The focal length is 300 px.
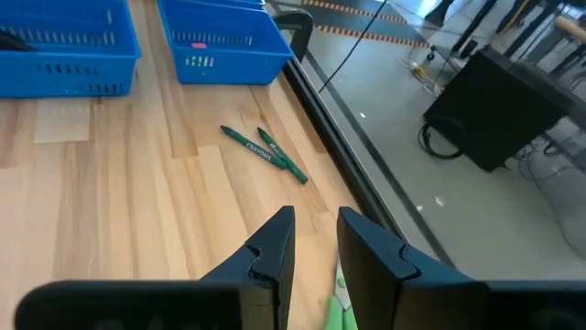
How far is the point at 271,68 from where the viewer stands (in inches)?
15.26

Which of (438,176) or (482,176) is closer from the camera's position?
(438,176)

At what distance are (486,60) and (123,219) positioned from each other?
2.084 meters

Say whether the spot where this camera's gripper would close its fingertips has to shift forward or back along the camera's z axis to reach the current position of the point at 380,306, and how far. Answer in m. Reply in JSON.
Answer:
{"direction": "back", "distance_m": 0.038}

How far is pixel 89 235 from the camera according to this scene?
8.98 inches

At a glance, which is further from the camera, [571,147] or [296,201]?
[571,147]

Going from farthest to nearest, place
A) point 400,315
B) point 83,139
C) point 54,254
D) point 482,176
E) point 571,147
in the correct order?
1. point 571,147
2. point 482,176
3. point 83,139
4. point 54,254
5. point 400,315

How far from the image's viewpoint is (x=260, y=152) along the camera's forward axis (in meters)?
0.333

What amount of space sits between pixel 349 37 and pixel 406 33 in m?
0.970

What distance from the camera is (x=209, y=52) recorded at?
13.21 inches

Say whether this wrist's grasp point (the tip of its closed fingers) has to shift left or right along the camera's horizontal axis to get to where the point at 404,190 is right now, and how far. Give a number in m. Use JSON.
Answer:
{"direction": "right", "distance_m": 0.626}

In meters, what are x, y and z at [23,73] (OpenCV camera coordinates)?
(-0.238, -0.084, 0.262)

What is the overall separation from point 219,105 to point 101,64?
5.02 inches

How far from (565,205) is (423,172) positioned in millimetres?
1169

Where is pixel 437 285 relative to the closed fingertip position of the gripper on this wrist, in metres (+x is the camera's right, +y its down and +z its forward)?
(0.016, 0.002, -0.057)

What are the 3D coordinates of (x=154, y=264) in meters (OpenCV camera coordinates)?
(-0.106, 0.075, 0.230)

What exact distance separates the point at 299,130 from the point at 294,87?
0.271 feet

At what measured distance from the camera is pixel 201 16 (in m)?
0.406

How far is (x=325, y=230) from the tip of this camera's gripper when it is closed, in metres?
0.197

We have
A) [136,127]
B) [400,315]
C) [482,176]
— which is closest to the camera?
[400,315]

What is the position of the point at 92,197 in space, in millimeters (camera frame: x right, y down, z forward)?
(-166, 25, 247)

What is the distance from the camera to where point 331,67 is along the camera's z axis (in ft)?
7.495

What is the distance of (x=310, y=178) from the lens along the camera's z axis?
33.9 cm

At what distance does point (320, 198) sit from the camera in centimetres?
32.5

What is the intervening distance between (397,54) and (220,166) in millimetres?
2984

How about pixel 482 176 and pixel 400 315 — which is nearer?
pixel 400 315

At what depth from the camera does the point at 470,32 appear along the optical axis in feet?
9.396
